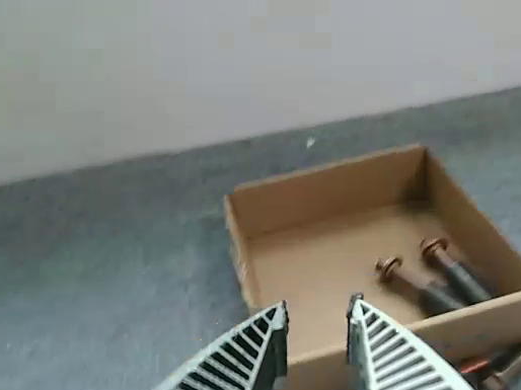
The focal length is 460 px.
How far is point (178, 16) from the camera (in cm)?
38.7
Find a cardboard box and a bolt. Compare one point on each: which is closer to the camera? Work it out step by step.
Cardboard box: pixel (311, 230), depth ≈ 36.1 cm
Bolt: pixel (418, 288), depth ≈ 29.7 cm
Comparison: 29.7 < 36.1
Closer to the camera: bolt
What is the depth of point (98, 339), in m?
0.318
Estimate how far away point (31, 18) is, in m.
0.369
